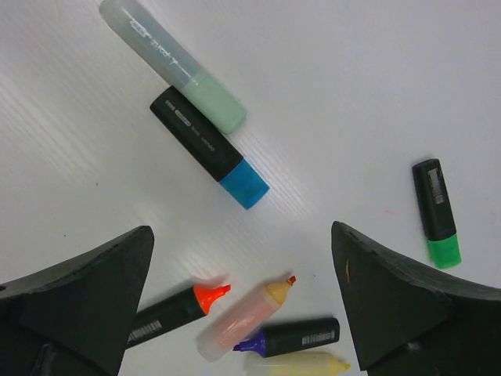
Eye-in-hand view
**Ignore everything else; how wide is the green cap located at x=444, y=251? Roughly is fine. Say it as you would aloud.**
Twenty-five millimetres.

